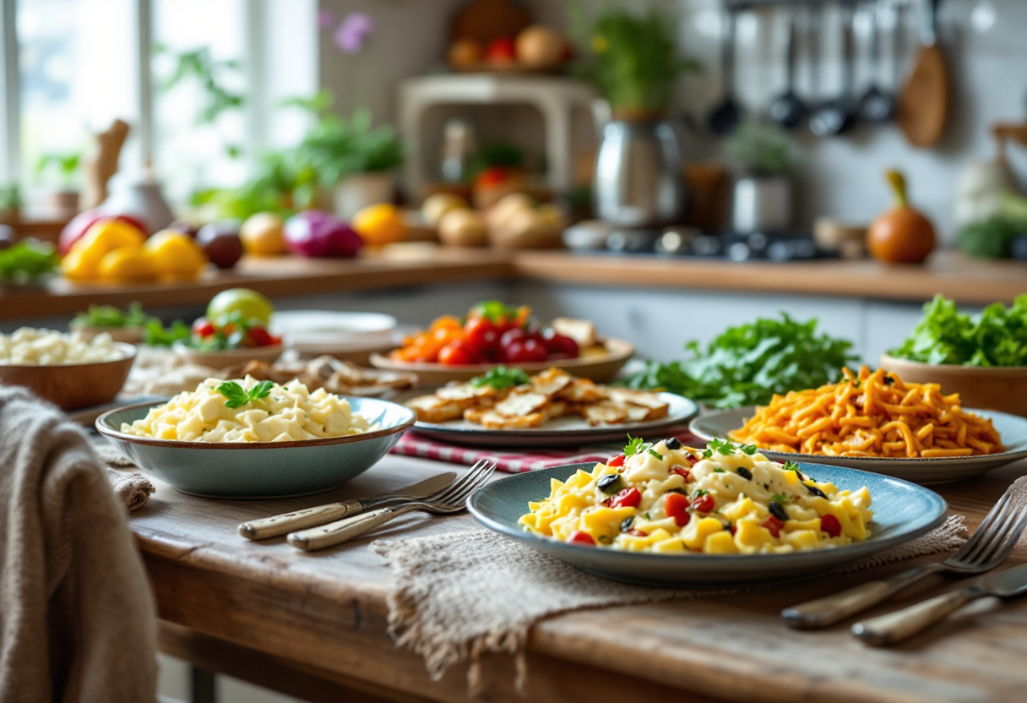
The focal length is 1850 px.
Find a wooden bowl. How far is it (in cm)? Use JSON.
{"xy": [572, 366], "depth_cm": 177.7}
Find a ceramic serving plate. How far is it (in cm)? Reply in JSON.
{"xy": [718, 569], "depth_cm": 110.8}
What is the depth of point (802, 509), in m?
1.17
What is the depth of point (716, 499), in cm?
115.4
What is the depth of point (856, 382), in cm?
144.4
